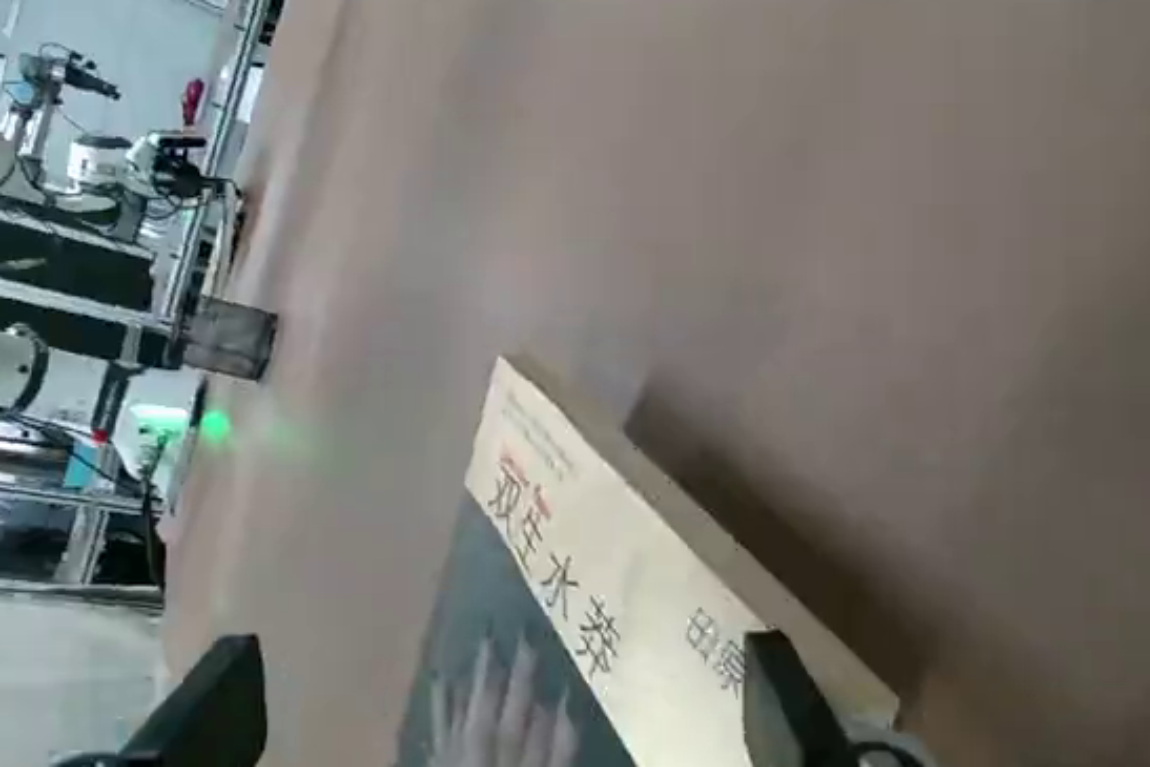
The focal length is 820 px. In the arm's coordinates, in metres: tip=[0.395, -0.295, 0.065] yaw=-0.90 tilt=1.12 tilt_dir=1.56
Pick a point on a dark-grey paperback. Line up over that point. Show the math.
Dark-grey paperback: at (553, 686)
Where the gripper would land: (652, 647)
Offset right in the picture ~ -0.075 m
Offset up in the picture ~ 0.000 m
Picture right, in the arm's axes = (cos(yaw), sin(yaw)) = (cos(-0.90), sin(-0.90)) = (0.622, -0.783)
Picture up, in the arm's axes = (-sin(yaw), cos(yaw)) = (0.783, 0.622)
Move = offset right * picture right + offset up * picture up = -0.075 * (0.622, -0.783) + 0.000 * (0.783, 0.622) = (-0.047, 0.059) m
Target = tip + move = (0.395, -0.295) + (-0.047, 0.059) = (0.348, -0.236) m
Distance to move = sqrt((-0.047)**2 + 0.059**2) = 0.075 m
Lined up already (within 0.02 m)? 0.075 >= 0.02, so no
